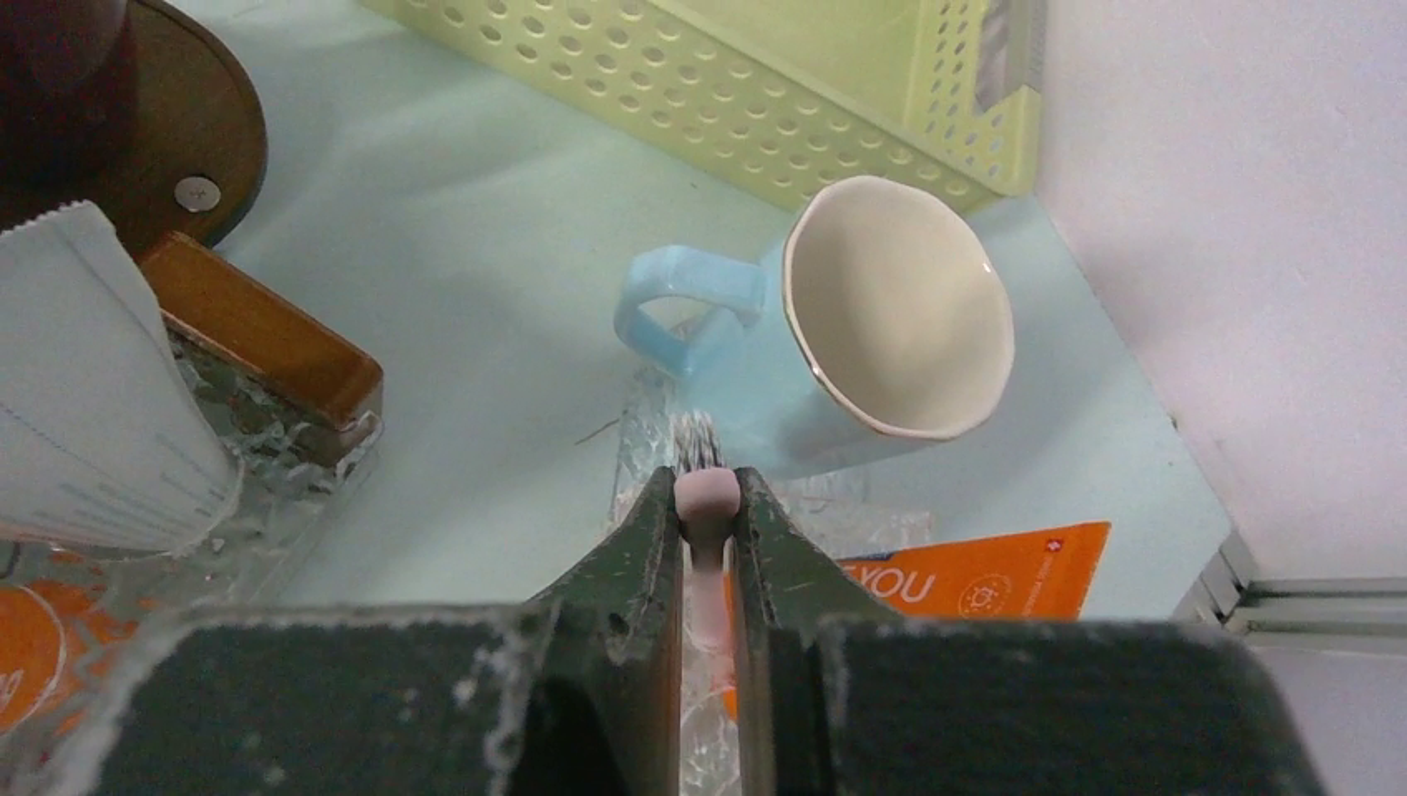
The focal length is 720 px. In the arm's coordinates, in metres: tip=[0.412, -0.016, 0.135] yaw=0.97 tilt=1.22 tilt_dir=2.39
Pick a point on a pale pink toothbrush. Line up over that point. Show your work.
Pale pink toothbrush: at (705, 498)
Where the gripper would land: (568, 544)
Gap right in the picture: about -0.011 m, after correcting for the viewing angle (in raw pixels, the point is right of the landing spot)
Gap up in the picture: about -0.009 m, after correcting for the viewing angle (in raw pixels, the point is above the landing spot)
Picture right, in the arm's axes = (cos(yaw), sin(yaw)) = (cos(0.97), sin(0.97)) = (0.565, 0.825)
Picture up, in the arm's axes = (-sin(yaw), cos(yaw)) = (-0.825, 0.565)
Move = gap right * picture right + gap up * picture up = -0.011 * (0.565, 0.825) + (-0.009) * (-0.825, 0.565) = (0.001, -0.014) m
Target = tip + move = (0.412, -0.016) + (0.001, -0.014) = (0.413, -0.030) m
Length of the move = sqrt(0.001^2 + (-0.014)^2) = 0.014 m
Already lined up (within 0.02 m)? 0.014 < 0.02, so yes
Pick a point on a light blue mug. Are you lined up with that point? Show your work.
Light blue mug: at (888, 315)
Where the gripper would land: (568, 544)
Gap right in the picture: about 0.089 m
Gap up in the picture: about 0.075 m
Picture right, in the arm's axes = (cos(yaw), sin(yaw)) = (cos(0.97), sin(0.97)) = (0.565, 0.825)
Picture up, in the arm's axes = (-sin(yaw), cos(yaw)) = (-0.825, 0.565)
Move = gap right * picture right + gap up * picture up = 0.089 * (0.565, 0.825) + 0.075 * (-0.825, 0.565) = (-0.012, 0.116) m
Target = tip + move = (0.412, -0.016) + (-0.012, 0.116) = (0.400, 0.100) m
Length of the move = sqrt((-0.012)^2 + 0.116^2) = 0.117 m
Lined up (within 0.02 m)? 0.117 >= 0.02, so no
